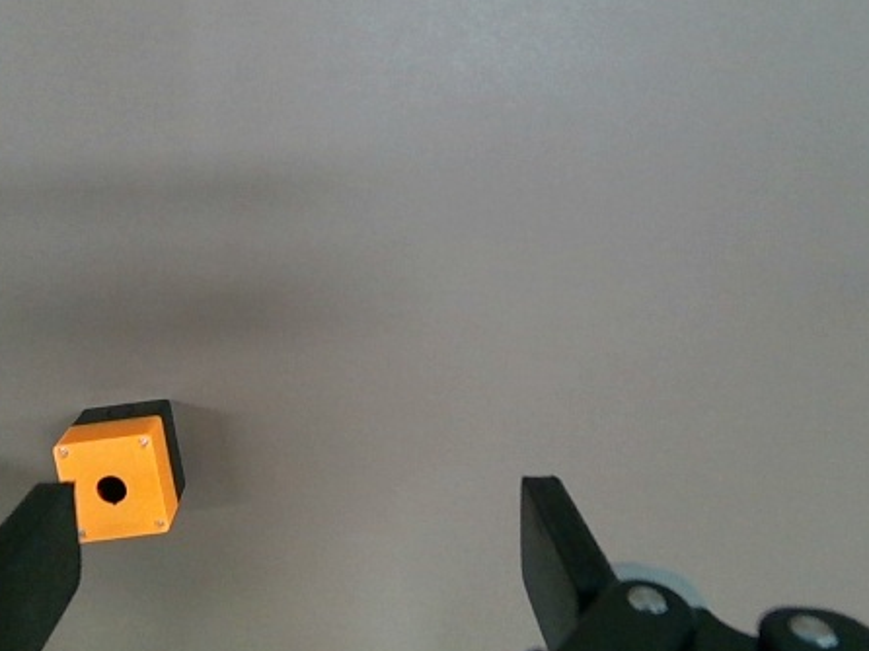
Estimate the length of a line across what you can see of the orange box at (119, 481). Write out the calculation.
Physical span ≈ 8.9 cm
Endpoints: (109, 418), (129, 539)
Span in the image = √((129 - 109)² + (539 - 418)²) = 123 px
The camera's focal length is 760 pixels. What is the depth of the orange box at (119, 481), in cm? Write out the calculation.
Distance from the camera = focal length × physical span / span in the image = 760 × 8.9 / 123 = 55.0 cm
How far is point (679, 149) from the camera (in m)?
0.566
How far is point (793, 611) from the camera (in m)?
0.098
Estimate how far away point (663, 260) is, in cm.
58.2
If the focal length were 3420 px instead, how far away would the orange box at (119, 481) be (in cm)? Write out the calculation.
Distance from the camera = focal length × physical span / span in the image = 3420 × 8.9 / 123 = 247.5 cm
